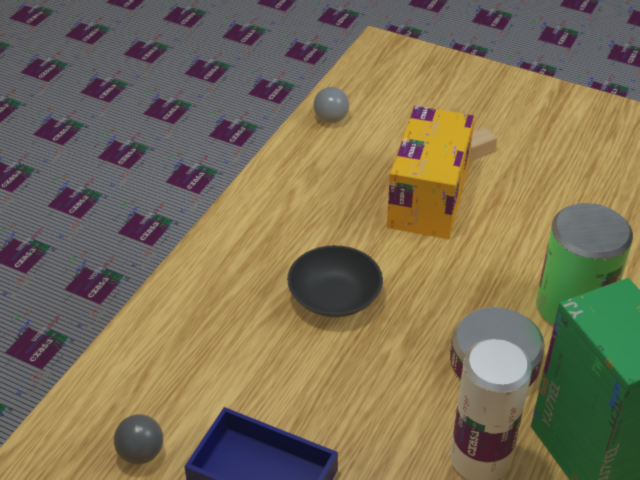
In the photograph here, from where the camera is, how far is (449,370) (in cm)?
100.3

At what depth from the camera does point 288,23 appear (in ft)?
8.280

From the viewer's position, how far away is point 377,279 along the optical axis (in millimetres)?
1058

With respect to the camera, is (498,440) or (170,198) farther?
(170,198)

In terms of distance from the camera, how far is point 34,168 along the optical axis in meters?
2.144

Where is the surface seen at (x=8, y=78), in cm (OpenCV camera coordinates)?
(-68.9, -35.7, 236.4)

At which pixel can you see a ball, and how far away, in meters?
[138, 439], 0.900 meters

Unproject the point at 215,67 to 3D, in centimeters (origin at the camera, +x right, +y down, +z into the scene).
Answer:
(-23.4, -38.6, 239.5)

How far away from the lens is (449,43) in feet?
8.086

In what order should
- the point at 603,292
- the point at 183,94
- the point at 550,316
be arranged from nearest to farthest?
the point at 603,292 < the point at 550,316 < the point at 183,94

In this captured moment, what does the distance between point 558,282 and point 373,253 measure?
0.204m

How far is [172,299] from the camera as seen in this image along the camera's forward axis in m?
1.068

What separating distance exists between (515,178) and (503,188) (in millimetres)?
23

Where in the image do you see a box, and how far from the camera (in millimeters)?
[430,172], 1089 millimeters

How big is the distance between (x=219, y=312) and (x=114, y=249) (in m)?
0.967

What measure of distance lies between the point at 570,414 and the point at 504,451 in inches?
2.45

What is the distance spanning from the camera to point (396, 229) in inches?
44.85

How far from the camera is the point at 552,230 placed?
986 mm

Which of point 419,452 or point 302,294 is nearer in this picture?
point 419,452
